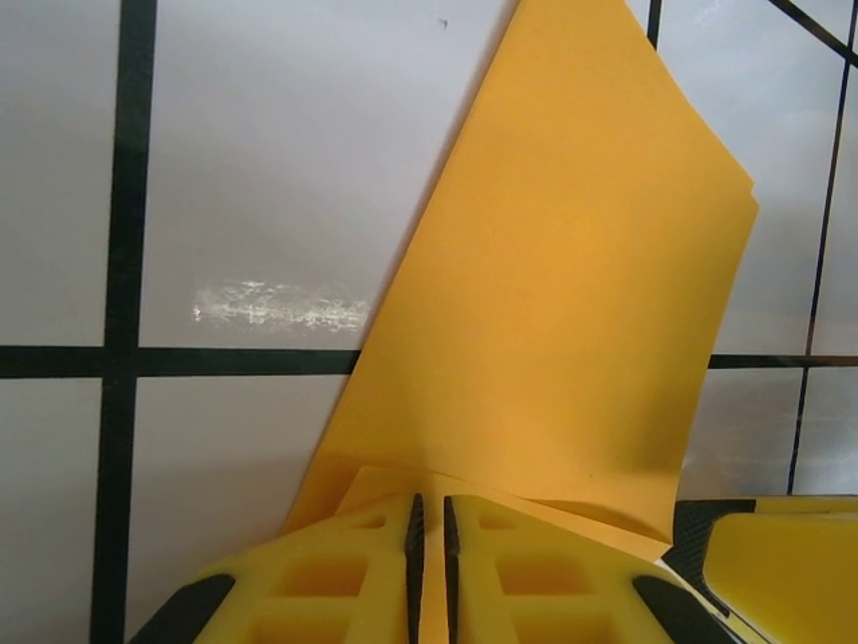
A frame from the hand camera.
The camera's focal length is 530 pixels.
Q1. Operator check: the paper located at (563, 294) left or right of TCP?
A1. Right

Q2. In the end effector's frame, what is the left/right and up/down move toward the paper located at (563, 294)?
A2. Right 27 mm, then up 29 mm

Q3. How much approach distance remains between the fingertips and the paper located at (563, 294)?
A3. 33 mm

